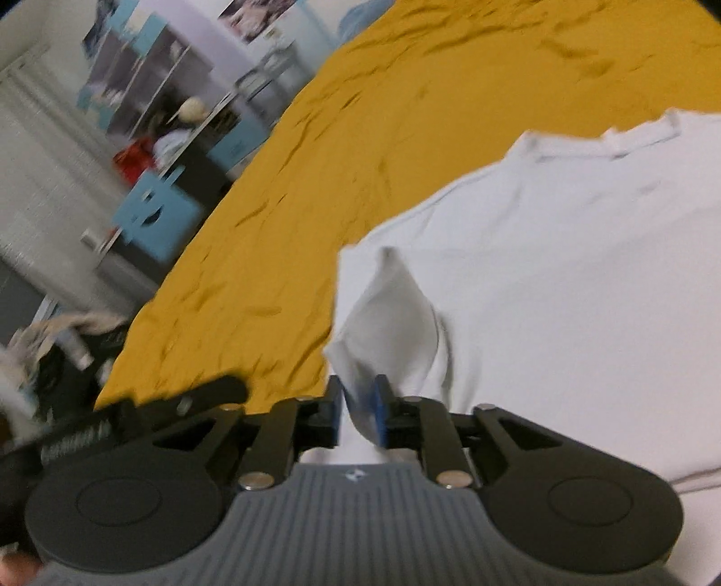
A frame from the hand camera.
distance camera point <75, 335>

The z-distance from the camera to point <75, 335> is 57.5in.

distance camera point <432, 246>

The z-distance from the camera to point <432, 246> is 9.8in.

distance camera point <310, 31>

The z-distance from the camera to point <310, 31> is 54.7in.

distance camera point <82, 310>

The z-distance from the camera to point <82, 310> is 72.6in.

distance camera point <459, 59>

The z-distance from the camera to point <459, 59> is 19.4in.

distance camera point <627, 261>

The z-distance from the camera to point <627, 261> is 5.7in.

